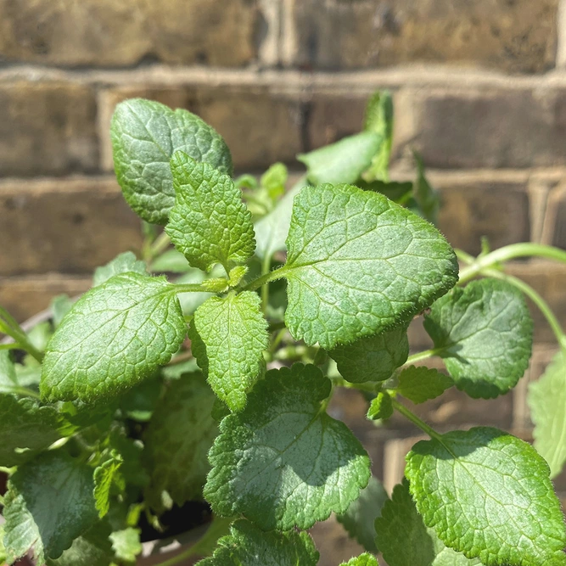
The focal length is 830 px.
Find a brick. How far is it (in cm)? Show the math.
Pixel: (229, 114)
Endpoints: (100, 101), (300, 130)
Size in the image = √((300 − 100)² + (130 − 101)²) = 202 px
Actual size ≈ 21.5 cm
Depth = focal length × actual size ÷ size in the image = 830 × 21.5 ÷ 202 = 88.3 cm
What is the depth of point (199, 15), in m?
0.85
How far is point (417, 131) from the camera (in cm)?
90.2
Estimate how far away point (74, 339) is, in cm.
47.8
